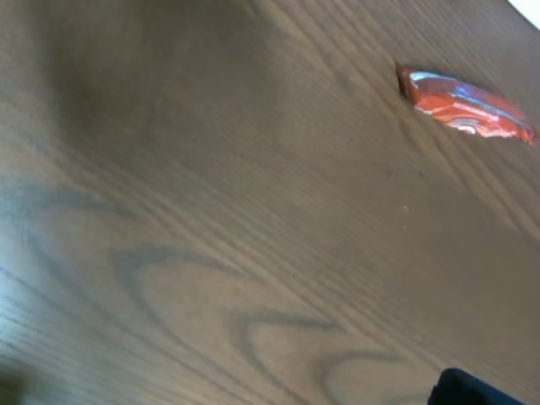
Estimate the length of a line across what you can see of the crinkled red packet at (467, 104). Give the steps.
Real size ≈ 4.1 cm
Opposite edges: (459, 128), (474, 87)
Size in pixels = √((474 - 459)² + (128 - 87)²) = 44 px
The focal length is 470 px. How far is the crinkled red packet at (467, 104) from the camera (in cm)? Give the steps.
Depth = focal length · real size / size in pixels = 470 · 4.1 / 44 = 43.8 cm
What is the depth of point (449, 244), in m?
0.47
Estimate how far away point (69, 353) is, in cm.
34.5
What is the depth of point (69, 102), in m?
0.33
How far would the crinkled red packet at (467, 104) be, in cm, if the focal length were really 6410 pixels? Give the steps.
Depth = focal length · real size / size in pixels = 6410 · 4.1 / 44 = 597.3 cm
